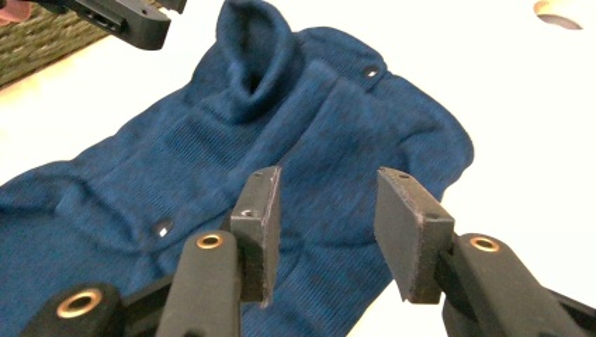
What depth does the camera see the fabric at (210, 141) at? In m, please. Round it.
0.21 m
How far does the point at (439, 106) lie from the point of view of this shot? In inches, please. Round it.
8 in
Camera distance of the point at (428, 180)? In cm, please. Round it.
18 cm
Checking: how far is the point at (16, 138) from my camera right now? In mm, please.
248 mm
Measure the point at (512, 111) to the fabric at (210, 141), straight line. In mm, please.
210 mm
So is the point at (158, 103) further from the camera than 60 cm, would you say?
no
